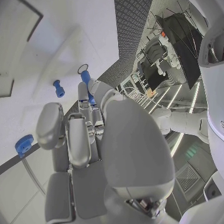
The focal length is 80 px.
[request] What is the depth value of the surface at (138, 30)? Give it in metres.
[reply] about 0.146 metres
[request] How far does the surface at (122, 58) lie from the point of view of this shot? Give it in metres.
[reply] about 0.238 metres
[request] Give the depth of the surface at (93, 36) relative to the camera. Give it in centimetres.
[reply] about 9.1 centimetres
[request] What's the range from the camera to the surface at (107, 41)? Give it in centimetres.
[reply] about 12.1 centimetres
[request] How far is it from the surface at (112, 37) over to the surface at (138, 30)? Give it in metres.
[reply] about 0.084 metres
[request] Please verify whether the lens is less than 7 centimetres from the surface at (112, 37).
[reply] no
